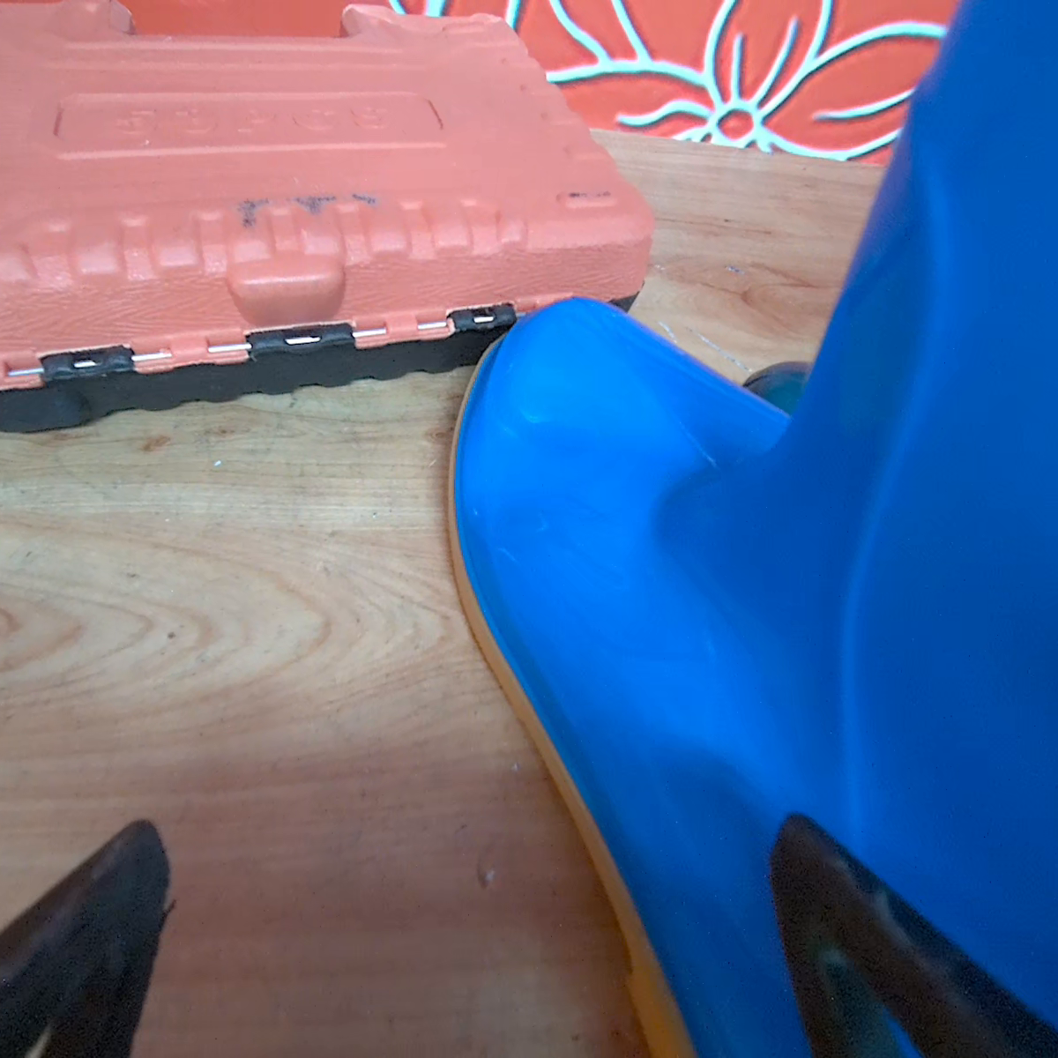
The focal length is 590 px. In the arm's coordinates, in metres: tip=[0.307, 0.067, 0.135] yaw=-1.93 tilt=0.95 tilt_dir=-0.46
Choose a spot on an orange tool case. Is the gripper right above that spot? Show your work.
Orange tool case: at (200, 228)
Where the gripper would land: (420, 842)
Error right in the picture ≈ -0.079 m
Error up in the picture ≈ 0.162 m
Picture right, in the arm's axes = (cos(yaw), sin(yaw)) = (cos(-1.93), sin(-1.93)) = (-0.352, -0.936)
Picture up, in the arm's axes = (-sin(yaw), cos(yaw)) = (0.936, -0.352)
Move = error right · picture right + error up · picture up = -0.079 · (-0.352, -0.936) + 0.162 · (0.936, -0.352) = (0.179, 0.017) m
New position = tip + move = (0.307, 0.067) + (0.179, 0.017) = (0.486, 0.084) m
Length of the move = √(0.179² + 0.017²) = 0.180 m
Lined up (within 0.02 m)? 0.180 ≥ 0.02, so no
